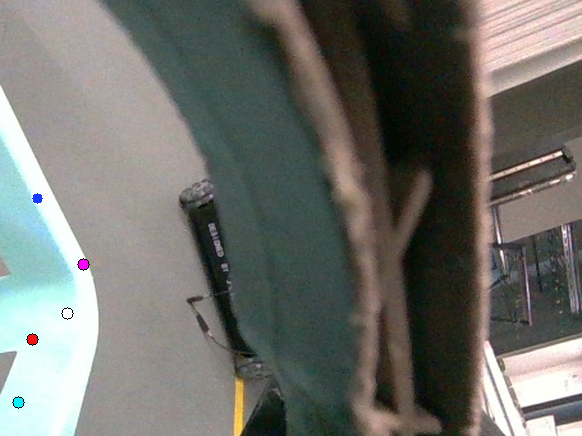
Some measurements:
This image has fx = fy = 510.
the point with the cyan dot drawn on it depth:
0.209 m
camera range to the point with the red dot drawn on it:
0.228 m
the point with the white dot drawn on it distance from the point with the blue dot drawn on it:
0.056 m
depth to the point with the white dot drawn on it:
0.233 m
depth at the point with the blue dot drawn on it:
0.212 m
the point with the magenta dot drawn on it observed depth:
0.238 m
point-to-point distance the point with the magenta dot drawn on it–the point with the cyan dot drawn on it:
0.064 m
